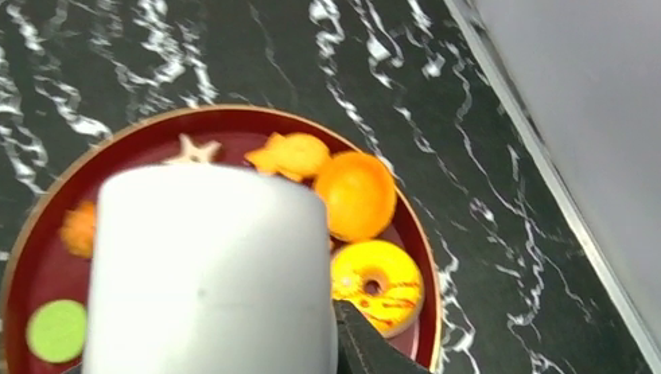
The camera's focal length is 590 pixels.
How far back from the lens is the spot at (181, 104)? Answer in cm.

approximately 47.8 centimeters

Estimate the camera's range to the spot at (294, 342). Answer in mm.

approximately 86 millimeters

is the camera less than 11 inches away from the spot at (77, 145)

no

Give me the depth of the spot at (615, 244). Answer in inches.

approximately 17.3 inches

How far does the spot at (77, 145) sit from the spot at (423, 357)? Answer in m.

approximately 0.313 meters

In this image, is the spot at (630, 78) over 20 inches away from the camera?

no

